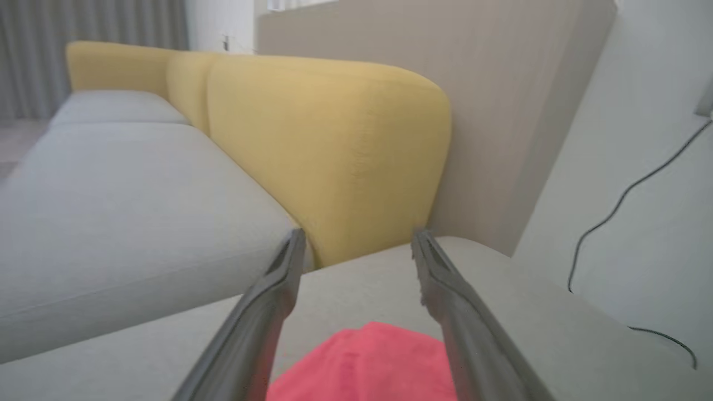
The surface at column 409, row 48 has a depth from the camera of 738 millimetres.
The distance between the lens and the red cloth seen at column 367, row 362 is 190 millimetres.
The distance between the lens and the surface at column 311, row 165 is 599 millimetres.
Measured from the camera, the surface at column 168, row 30 sits behind the surface at column 363, row 117 by 2108 millimetres.
